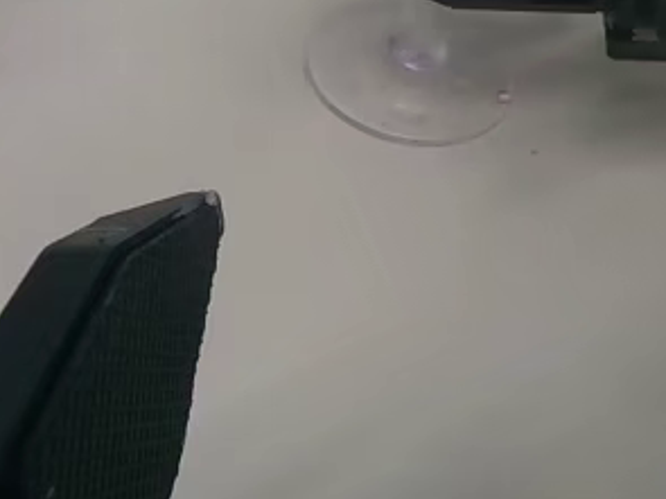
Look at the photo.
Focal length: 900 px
(1) Estimate depth: the spot at pixel (197,326). Measure in centimeters. Roughly is fine.
Solution: About 10 centimeters
(2) Estimate depth: the spot at pixel (314,68). Measure in centimeters. Roughly is fine.
Solution: About 28 centimeters
(3) Estimate depth: the spot at pixel (430,132). Measure in centimeters. Roughly is fine.
Solution: About 27 centimeters
(4) Estimate depth: the spot at pixel (7,394). Measure in centimeters. Roughly is fine.
Solution: About 7 centimeters
